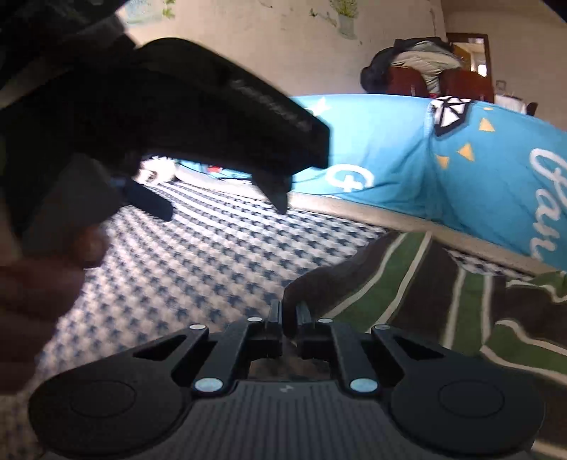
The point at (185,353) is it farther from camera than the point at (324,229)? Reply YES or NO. NO.
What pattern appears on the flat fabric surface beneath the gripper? The fabric has a dark and white houndstooth-style pattern.
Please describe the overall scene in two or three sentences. A black gripper is seen close up over a piece of furniture covered in patterned fabric, with a dark and green striped cloth lying on the right. Behind it is a bright blue fabric with white lettering and small orange triangles. In the background, clothing is piled on a chair near a pale wall with some damaged patches.
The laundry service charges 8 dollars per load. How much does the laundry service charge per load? 8 dollars
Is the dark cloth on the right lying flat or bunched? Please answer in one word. Bunched
